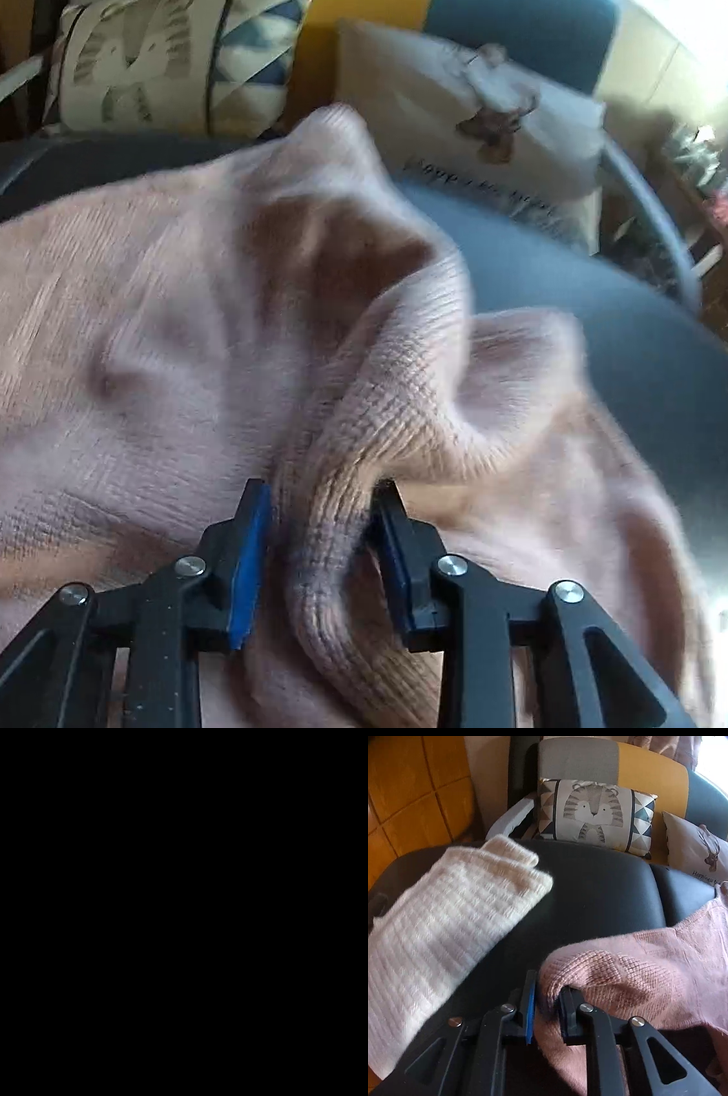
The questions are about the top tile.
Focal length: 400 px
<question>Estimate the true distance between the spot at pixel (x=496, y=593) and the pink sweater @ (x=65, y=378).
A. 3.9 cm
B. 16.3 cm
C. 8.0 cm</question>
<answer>B</answer>
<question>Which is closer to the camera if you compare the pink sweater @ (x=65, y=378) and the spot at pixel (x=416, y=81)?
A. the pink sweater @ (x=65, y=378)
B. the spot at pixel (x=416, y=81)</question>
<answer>A</answer>
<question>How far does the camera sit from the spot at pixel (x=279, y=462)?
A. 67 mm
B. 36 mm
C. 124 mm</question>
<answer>C</answer>
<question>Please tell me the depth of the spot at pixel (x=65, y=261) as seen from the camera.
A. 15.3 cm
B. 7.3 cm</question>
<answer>A</answer>
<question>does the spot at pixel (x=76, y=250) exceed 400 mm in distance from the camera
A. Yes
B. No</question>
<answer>B</answer>
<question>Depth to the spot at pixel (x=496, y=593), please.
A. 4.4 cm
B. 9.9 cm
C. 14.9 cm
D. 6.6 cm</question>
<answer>D</answer>
